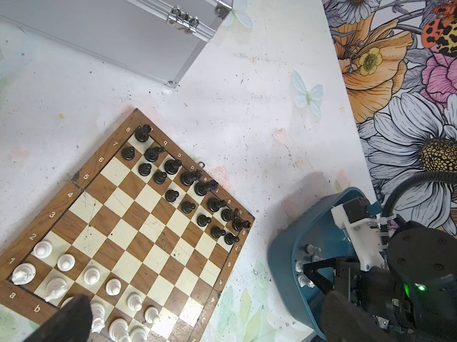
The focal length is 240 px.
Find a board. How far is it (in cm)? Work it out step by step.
Pixel: (109, 220)
Endpoints: (53, 196), (204, 329)
Apparent span = √((204 - 53)² + (329 - 196)²) = 201 px
Real span ≈ 23.9 cm
Distance from the camera = focal length × real span / apparent span = 240 × 23.9 / 201 = 28.5 cm
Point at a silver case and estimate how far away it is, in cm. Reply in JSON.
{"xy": [104, 11], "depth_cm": 25.2}
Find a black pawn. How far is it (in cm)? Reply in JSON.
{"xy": [145, 167], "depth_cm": 30.8}
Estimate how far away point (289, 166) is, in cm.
47.2
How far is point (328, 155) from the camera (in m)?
0.539
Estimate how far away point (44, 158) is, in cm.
27.4
